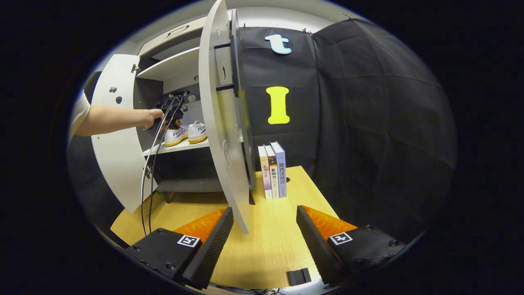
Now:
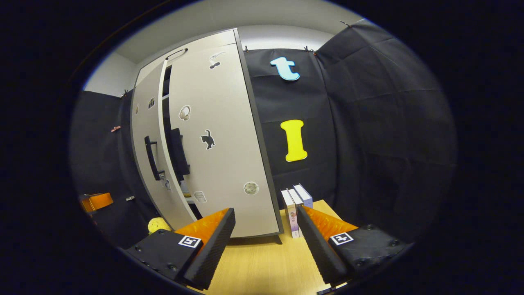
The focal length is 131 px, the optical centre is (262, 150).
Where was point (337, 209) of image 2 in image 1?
[316, 180]
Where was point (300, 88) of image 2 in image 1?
[290, 61]
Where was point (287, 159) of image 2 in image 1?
[269, 121]
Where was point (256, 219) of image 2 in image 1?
hidden
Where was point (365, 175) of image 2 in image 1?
[345, 147]
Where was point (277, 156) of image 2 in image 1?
[259, 117]
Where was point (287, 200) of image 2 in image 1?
[261, 153]
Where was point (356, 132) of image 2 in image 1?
[339, 105]
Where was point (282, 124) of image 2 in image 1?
[268, 89]
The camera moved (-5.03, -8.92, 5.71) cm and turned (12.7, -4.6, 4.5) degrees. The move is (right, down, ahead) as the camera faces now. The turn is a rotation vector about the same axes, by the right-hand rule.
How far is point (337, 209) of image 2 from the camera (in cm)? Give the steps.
Same point in image 1: (316, 180)
Lens distortion: too large to triangulate
Depth ≈ 87.4 cm
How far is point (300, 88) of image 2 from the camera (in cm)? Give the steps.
Same point in image 1: (290, 61)
Lens distortion: too large to triangulate
Depth ≈ 79.9 cm
